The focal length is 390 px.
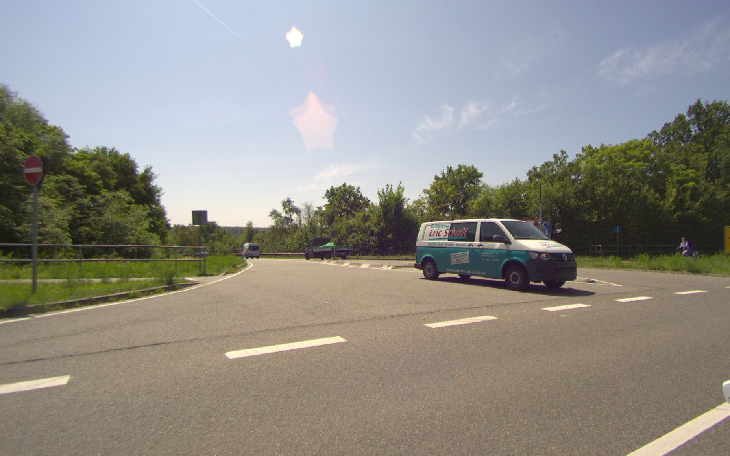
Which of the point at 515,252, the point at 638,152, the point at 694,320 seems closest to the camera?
the point at 694,320

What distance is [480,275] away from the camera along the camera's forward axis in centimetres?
1343

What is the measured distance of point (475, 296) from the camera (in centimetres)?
850

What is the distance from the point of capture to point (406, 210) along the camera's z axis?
129 feet

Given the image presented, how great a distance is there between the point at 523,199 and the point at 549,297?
29.1m

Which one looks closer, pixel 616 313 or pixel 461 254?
pixel 616 313

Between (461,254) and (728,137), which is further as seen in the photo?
(728,137)

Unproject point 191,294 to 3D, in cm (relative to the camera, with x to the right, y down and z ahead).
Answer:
(-395, 146, 883)

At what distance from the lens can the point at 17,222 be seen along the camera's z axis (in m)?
20.4

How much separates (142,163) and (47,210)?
18.4 m

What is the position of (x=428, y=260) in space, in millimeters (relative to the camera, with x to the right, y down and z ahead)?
(2135, 1028, 12975)

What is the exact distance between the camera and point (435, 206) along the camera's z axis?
4359cm

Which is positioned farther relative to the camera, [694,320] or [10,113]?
[10,113]

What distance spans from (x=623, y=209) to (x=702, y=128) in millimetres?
14877

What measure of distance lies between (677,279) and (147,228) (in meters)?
40.7

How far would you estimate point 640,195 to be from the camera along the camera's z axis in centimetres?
3472

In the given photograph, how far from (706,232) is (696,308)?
37.1m

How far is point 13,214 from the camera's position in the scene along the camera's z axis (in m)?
20.1

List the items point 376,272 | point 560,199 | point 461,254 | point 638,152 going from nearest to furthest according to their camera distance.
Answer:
1. point 461,254
2. point 376,272
3. point 560,199
4. point 638,152

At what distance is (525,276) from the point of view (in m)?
9.91

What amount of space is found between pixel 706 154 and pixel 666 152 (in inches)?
122

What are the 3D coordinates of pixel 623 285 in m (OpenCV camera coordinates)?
(7.13, 1.54, 10.67)

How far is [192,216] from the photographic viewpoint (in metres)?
16.4
